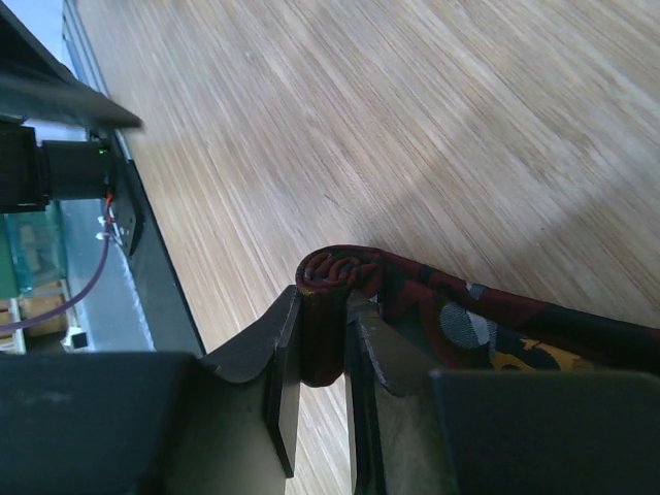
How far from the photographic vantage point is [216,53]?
247 millimetres

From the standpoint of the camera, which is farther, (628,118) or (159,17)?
(159,17)

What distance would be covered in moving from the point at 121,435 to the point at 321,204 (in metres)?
0.161

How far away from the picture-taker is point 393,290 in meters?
0.146

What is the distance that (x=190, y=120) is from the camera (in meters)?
0.288

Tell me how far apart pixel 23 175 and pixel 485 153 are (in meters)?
0.427

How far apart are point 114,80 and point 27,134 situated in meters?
0.104

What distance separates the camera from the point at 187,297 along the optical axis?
0.339 metres

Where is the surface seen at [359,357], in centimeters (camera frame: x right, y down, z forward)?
(0.6, 2.4, 8.7)

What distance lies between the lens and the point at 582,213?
0.105m

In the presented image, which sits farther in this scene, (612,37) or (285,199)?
(285,199)

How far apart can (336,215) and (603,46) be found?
110mm

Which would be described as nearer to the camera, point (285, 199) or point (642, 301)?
point (642, 301)

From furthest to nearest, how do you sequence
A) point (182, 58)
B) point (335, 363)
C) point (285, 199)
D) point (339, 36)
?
point (182, 58), point (285, 199), point (339, 36), point (335, 363)

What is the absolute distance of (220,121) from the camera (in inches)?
9.97

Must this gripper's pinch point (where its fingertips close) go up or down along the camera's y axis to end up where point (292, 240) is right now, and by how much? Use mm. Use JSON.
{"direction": "up", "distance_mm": 21}

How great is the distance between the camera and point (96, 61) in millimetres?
474

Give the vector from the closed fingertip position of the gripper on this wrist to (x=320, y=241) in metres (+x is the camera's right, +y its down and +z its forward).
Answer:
(-0.003, -0.020, 0.041)

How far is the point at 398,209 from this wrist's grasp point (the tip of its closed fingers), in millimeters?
43

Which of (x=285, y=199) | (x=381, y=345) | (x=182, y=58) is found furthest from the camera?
(x=182, y=58)

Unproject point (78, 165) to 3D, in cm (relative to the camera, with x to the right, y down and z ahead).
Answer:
(-25.7, -8.3, 40.6)

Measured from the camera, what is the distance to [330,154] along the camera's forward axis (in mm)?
177

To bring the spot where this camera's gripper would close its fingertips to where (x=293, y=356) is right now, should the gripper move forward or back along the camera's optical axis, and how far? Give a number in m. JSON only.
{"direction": "back", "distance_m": 0.066}

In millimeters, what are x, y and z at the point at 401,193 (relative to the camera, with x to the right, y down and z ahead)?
(26, -20, 150)

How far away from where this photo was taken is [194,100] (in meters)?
0.279

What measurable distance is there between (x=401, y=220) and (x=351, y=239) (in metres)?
0.029
